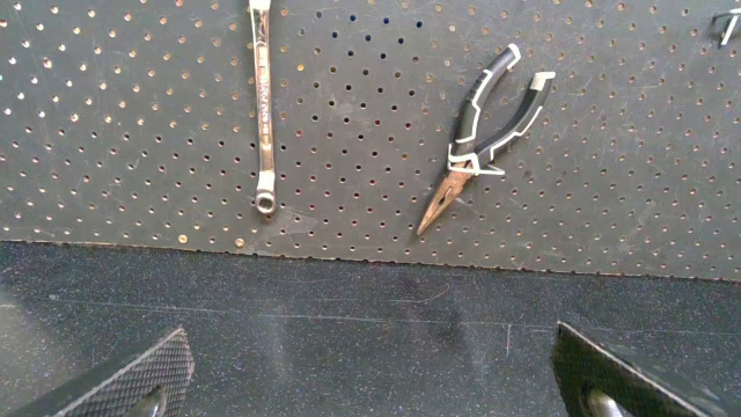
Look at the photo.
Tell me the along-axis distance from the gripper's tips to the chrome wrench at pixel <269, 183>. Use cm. 22.0
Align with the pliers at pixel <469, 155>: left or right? right
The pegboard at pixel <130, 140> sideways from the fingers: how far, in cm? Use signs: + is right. -21.1
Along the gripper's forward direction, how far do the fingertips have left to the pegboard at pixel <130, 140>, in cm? 22.3
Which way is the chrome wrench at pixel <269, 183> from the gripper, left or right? left
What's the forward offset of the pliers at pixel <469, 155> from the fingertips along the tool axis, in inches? 9.2
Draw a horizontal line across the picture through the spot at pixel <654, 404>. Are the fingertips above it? yes
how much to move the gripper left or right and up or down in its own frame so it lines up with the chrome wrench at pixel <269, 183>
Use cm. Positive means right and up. [-9.4, -4.9]
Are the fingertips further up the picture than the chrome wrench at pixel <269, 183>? no
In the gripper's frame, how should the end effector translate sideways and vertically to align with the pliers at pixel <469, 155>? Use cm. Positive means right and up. [7.4, -2.5]
